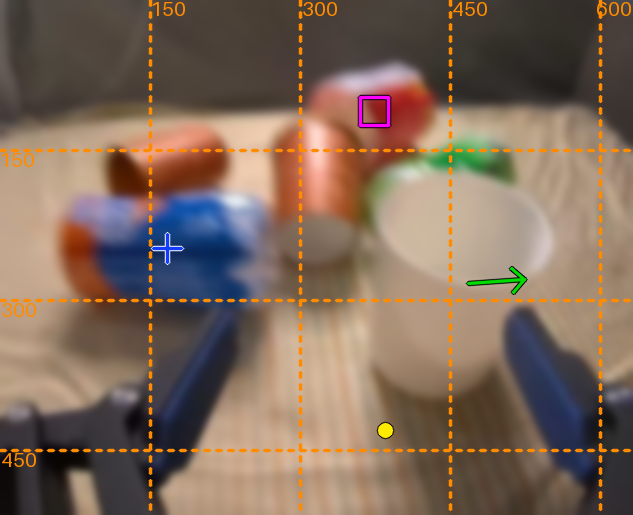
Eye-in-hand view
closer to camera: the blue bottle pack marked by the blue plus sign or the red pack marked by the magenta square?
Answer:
the blue bottle pack
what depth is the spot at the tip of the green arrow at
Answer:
~13 cm
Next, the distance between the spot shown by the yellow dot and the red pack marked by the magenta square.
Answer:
~22 cm
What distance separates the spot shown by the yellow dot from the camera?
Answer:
~19 cm
